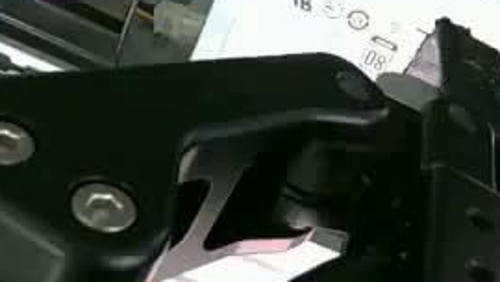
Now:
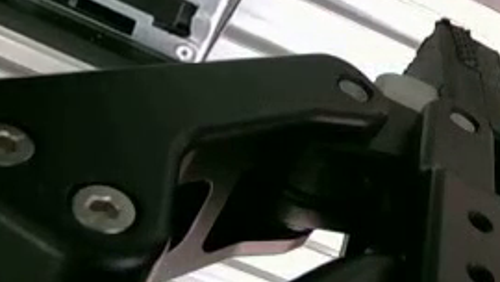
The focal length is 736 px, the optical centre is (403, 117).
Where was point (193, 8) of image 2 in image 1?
out of view
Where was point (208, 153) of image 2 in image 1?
on the gripper
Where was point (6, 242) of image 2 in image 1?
on the gripper
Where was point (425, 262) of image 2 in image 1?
on the gripper
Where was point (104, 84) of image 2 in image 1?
on the gripper
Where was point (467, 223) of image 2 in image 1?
on the gripper
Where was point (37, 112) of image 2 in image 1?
on the gripper
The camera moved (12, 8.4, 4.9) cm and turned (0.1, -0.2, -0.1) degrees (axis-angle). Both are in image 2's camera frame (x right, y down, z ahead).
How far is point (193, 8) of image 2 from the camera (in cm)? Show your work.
Match in image 1: out of view, so can't triangulate
Depth ≈ 20.7 cm
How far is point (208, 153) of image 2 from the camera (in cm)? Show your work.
Match in image 1: it moves with the camera, so can't triangulate
Depth ≈ 9.3 cm
